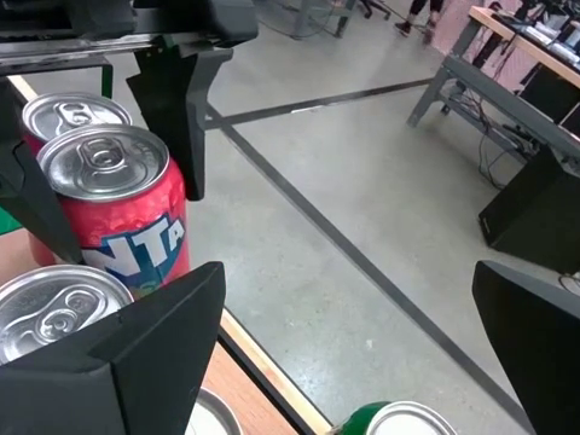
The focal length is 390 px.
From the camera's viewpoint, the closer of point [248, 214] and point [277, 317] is point [277, 317].
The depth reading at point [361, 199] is 6.4 ft.
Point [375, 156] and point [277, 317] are 4.2 ft apart.
